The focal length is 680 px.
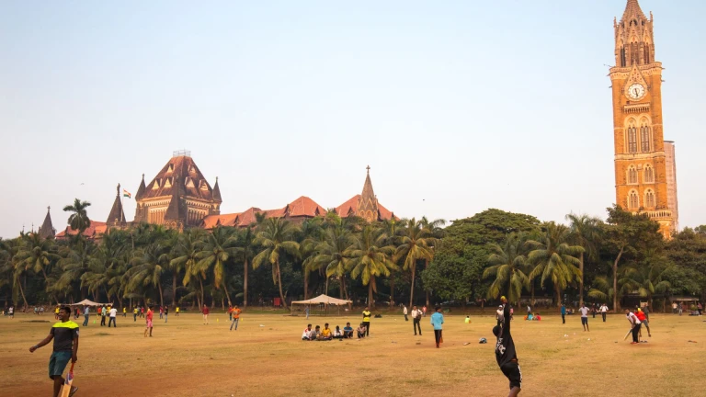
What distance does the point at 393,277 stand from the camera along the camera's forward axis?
68062mm

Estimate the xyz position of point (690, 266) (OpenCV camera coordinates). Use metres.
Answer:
(29.51, 5.98, 59.12)

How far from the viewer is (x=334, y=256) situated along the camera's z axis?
6425cm

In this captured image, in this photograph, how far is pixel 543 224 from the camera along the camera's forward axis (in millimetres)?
67625

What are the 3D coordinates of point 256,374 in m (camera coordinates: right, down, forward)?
(-2.23, 4.05, 15.57)

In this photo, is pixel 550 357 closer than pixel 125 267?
Yes

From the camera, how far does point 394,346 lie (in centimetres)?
2306

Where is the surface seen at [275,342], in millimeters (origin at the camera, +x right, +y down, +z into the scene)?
(-2961, 5484, 25797)

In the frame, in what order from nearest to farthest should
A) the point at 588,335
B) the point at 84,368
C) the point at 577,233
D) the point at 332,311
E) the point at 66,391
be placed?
the point at 66,391 < the point at 84,368 < the point at 588,335 < the point at 577,233 < the point at 332,311

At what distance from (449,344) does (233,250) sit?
4962 cm

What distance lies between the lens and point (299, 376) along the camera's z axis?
1516 centimetres

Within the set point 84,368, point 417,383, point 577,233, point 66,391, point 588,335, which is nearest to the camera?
point 66,391

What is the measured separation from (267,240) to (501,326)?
5900 cm

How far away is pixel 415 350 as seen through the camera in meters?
21.5

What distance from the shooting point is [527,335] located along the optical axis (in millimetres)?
28016

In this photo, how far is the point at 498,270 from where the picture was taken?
181 feet

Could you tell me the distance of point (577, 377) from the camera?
14.7 meters

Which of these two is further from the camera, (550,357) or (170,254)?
(170,254)

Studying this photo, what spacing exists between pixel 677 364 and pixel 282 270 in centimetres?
6063

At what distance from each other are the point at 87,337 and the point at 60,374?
18.5 metres

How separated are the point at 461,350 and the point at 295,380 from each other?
8336 millimetres

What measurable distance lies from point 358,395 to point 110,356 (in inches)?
419

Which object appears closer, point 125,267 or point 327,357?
point 327,357
